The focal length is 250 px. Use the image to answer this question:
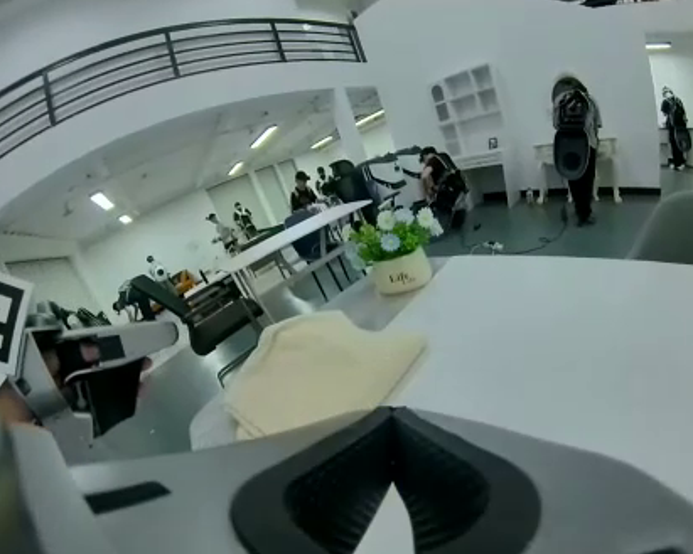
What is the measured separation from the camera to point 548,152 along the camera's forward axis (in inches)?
89.08

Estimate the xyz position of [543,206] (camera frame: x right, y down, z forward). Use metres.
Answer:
(2.392, -0.909, 2.521)

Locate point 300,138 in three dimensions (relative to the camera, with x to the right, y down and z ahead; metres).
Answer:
(-1.078, -3.058, 5.376)

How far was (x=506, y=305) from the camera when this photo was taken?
36.2 centimetres

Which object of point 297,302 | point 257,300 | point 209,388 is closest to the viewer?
point 257,300

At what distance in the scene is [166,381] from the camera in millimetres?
2502

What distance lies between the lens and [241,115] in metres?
3.808

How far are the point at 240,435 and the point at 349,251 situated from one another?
0.378 meters

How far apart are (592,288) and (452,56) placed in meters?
4.156

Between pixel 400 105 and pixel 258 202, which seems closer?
pixel 400 105

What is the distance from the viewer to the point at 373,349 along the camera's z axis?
39.7 cm

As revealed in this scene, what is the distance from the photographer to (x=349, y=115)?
3883 millimetres

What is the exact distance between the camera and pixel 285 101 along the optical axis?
12.862ft

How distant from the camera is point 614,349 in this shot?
20.0 centimetres

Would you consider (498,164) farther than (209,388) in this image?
Yes

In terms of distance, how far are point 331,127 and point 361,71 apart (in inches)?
63.33

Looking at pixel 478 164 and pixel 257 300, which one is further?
pixel 478 164

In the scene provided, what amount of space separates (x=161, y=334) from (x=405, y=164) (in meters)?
4.054

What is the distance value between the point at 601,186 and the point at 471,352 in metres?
3.618

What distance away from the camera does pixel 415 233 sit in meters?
0.485

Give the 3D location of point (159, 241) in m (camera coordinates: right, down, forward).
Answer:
(-3.985, -0.752, 4.969)

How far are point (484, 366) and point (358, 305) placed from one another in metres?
0.319

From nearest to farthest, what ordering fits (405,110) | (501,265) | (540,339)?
(540,339), (501,265), (405,110)
